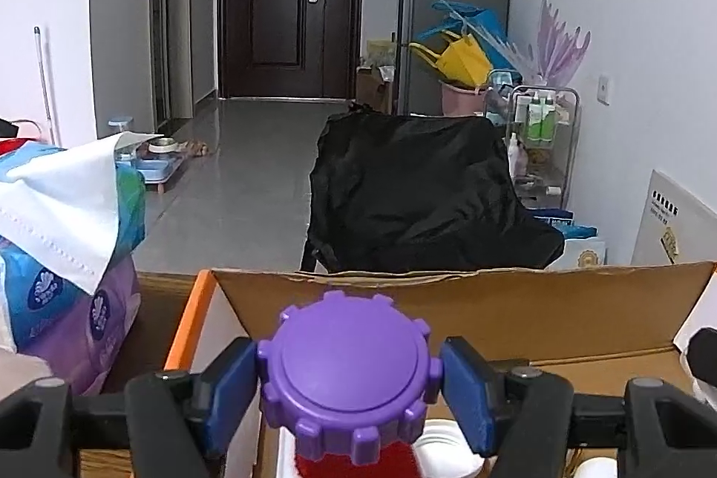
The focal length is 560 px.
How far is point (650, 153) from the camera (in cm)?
131.3
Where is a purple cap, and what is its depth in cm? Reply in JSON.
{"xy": [347, 369], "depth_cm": 13.8}
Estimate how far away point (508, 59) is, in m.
2.049
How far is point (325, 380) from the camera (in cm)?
13.4
